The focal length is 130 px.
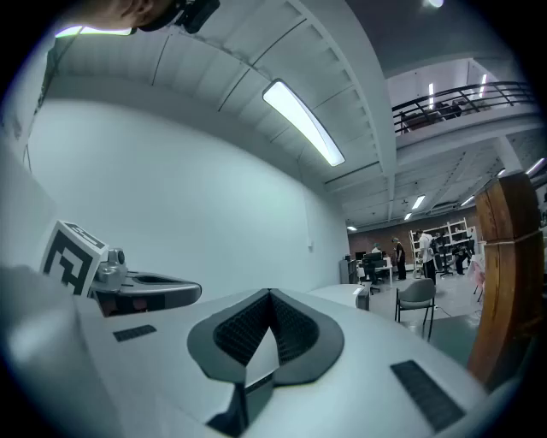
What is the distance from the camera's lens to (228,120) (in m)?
1.042

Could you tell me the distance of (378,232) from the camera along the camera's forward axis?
4700 mm

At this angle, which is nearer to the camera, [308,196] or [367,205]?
[308,196]

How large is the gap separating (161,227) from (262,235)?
2.381ft

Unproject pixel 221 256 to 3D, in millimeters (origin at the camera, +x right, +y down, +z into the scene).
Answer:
(-315, 198, 800)

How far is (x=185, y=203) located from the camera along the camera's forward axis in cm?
69.6

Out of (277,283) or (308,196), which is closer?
(277,283)

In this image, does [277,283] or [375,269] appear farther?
[375,269]

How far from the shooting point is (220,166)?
0.912 meters

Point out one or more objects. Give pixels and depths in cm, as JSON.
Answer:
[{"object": "table", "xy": [342, 295], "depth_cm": 110.2}]

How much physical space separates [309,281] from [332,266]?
729 mm

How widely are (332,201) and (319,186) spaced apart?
61.2 cm

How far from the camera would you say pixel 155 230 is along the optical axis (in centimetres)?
55.3

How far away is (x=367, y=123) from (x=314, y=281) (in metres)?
2.033

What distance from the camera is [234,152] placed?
1.030m

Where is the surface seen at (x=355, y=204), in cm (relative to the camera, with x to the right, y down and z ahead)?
(252.4, -64.4, 345.3)

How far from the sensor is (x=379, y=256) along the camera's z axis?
11.665 ft

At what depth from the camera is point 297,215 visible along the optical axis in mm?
1504
